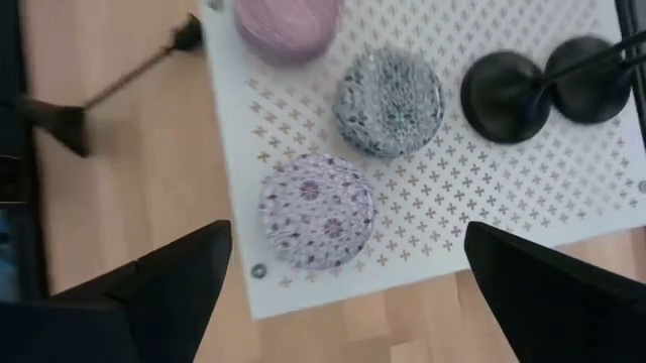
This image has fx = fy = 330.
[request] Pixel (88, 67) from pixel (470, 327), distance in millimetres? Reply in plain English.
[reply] Going straight from pixel (88, 67) to pixel (470, 327) covers 513 millimeters.
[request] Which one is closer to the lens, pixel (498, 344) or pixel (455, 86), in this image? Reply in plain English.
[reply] Of pixel (498, 344) and pixel (455, 86), the shallower in depth is pixel (455, 86).
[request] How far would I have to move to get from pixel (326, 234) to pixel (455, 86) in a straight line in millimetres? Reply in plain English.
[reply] The 3D distance between pixel (326, 234) and pixel (455, 86) comes to 148 millimeters.
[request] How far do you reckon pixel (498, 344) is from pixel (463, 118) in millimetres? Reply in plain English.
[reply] As the crow flies, pixel (498, 344) to pixel (463, 118) is 312 millimeters.
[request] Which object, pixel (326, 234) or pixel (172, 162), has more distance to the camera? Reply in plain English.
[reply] Measured from the camera, the farther of pixel (326, 234) and pixel (172, 162) is pixel (172, 162).
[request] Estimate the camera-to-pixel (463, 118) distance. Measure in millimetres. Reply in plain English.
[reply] Seen from the camera, pixel (463, 118) lies at a depth of 234 millimeters.
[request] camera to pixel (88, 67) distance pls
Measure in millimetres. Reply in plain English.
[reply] Relative to the camera, pixel (88, 67) sits at a depth of 334 millimeters.
